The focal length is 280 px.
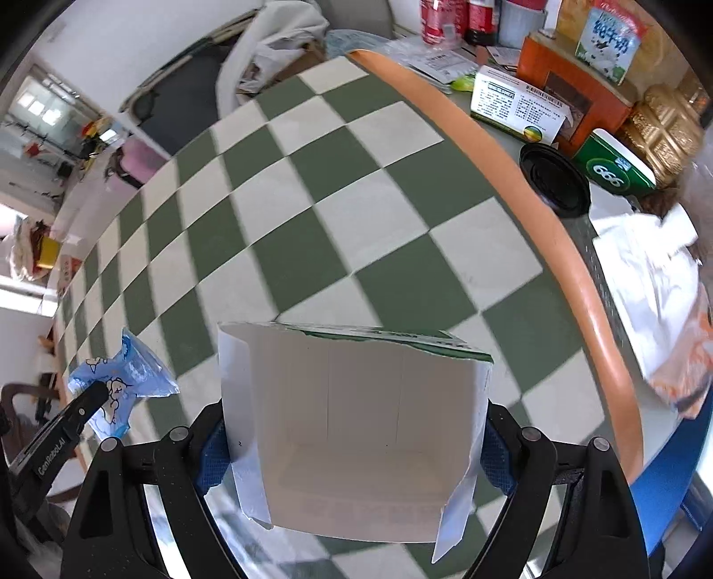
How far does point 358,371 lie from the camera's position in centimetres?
7.8

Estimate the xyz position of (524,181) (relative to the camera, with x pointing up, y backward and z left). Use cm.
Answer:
(11.3, -20.2, -16.1)

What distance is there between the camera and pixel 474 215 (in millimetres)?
220

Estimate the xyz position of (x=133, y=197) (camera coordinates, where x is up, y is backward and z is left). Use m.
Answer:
(0.177, -0.326, 0.373)

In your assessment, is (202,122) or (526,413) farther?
(202,122)

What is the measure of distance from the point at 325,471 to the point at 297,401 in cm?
2.6

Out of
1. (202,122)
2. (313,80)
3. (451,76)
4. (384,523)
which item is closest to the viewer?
(384,523)

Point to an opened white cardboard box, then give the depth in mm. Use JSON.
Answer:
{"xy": [351, 428], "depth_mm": 78}

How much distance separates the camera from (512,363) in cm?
19.4

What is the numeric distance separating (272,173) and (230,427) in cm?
26.7

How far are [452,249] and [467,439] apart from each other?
0.587ft

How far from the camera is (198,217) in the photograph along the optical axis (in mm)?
280

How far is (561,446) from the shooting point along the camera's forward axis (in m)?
0.060

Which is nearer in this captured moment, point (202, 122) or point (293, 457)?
point (293, 457)

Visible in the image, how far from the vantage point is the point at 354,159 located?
0.251 meters

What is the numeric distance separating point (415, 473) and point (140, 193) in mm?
504

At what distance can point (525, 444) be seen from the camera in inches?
2.54

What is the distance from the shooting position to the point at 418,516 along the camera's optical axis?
0.215 ft
